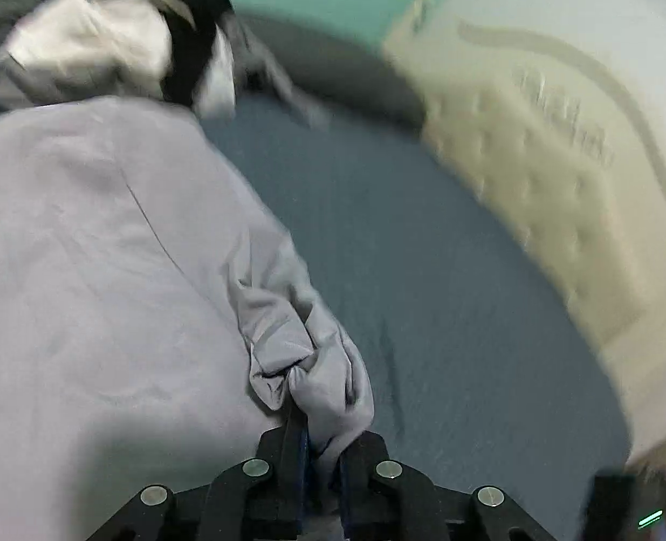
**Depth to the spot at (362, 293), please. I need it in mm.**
Maybe 364 mm.

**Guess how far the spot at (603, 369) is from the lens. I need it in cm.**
It's roughly 56.8 cm from the lens.

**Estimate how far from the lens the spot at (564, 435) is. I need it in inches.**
Roughly 13.5 in from the viewpoint.

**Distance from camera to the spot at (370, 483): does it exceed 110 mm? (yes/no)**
no

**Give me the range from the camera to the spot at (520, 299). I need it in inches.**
Around 22.5 in.

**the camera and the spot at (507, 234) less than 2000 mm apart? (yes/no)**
yes

